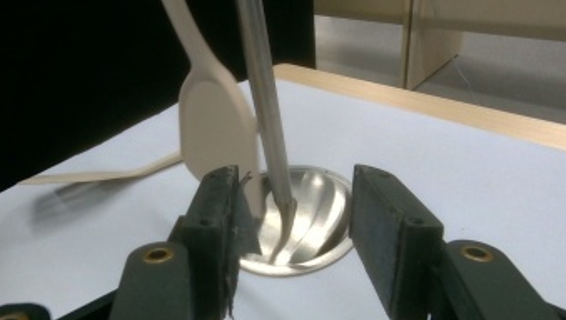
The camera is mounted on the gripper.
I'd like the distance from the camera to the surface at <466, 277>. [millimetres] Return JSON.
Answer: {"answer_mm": 62}
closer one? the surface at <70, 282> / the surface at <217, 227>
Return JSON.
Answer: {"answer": "surface at <217, 227>"}
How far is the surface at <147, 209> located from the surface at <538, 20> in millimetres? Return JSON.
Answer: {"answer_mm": 1599}
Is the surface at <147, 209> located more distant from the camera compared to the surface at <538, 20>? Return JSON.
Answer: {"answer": false}
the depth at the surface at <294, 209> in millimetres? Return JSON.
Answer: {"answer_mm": 344}
